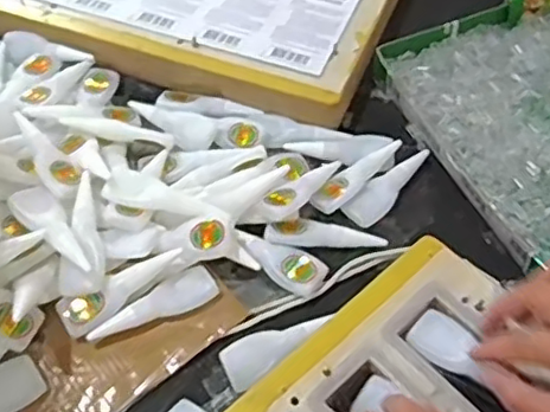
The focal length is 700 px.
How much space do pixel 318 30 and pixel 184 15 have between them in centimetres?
11.8

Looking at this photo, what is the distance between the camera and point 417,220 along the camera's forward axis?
52.7 centimetres

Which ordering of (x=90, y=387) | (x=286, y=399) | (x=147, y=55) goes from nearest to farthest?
(x=286, y=399)
(x=90, y=387)
(x=147, y=55)

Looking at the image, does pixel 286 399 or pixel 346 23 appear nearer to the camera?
pixel 286 399

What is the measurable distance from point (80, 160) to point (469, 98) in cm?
31.9

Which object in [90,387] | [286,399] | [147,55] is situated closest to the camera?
[286,399]

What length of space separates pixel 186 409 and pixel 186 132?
0.723 feet

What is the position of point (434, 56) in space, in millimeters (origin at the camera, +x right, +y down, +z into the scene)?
(141, -133, 604)

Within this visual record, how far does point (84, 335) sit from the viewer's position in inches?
18.23

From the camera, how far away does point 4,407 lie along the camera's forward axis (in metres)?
0.439

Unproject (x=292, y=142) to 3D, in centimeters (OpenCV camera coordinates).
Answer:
(1.4, -5.2, 55.8)

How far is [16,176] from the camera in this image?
0.504 metres

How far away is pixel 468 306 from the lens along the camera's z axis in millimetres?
445

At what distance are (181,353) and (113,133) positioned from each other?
7.18 inches

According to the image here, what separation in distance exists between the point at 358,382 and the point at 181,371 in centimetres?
11.7

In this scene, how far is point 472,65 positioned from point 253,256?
270 millimetres

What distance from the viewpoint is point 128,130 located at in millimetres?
545

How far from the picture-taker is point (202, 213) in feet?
1.586

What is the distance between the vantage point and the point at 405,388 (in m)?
0.415

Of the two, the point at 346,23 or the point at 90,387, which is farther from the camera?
the point at 346,23

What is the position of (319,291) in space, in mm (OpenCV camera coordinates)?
(32, 59, 491)

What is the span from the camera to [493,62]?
0.605 m

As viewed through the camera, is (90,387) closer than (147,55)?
Yes
